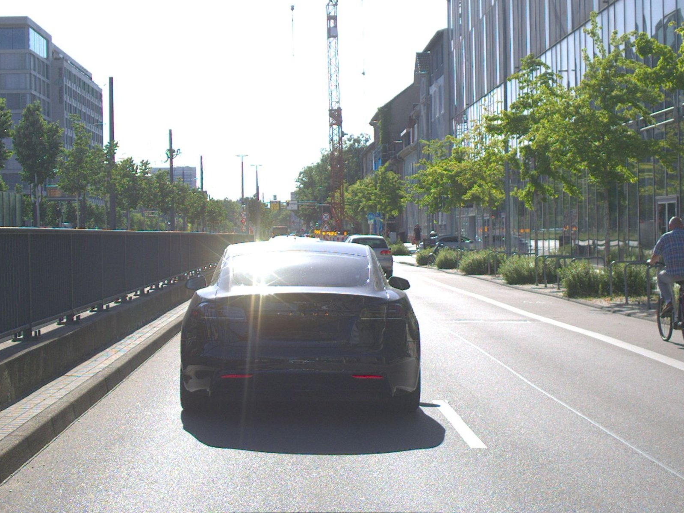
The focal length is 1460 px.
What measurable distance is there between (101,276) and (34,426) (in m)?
7.25

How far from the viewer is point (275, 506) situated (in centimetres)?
796

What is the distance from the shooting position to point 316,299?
430 inches

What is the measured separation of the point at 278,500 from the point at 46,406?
3574mm

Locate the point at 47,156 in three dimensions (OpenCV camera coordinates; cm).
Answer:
(-1083, -364, 5374)

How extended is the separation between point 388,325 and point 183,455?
208cm

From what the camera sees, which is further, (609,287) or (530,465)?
(609,287)

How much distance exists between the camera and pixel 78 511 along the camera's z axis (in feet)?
25.3

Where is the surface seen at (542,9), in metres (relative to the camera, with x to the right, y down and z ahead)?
(9.14, -11.21, 66.92)

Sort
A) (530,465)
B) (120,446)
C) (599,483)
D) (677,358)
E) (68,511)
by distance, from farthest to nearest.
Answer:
(677,358)
(120,446)
(530,465)
(599,483)
(68,511)

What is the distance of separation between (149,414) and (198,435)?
1.35 metres

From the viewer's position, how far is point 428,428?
11292 mm

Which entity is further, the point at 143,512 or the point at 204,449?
the point at 204,449

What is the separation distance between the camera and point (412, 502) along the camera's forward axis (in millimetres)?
8117

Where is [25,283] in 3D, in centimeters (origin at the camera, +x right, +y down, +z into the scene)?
(-272, 23, 1254)

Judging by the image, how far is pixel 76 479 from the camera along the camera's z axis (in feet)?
28.7

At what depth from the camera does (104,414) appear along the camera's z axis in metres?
11.8

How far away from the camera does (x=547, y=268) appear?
44318 millimetres

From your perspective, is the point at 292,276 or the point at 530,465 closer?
the point at 530,465

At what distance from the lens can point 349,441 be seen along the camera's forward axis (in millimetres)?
10552

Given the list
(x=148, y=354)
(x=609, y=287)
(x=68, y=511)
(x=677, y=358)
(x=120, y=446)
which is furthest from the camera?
(x=609, y=287)

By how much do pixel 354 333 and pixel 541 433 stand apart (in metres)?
1.60

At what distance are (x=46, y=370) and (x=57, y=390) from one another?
0.34m
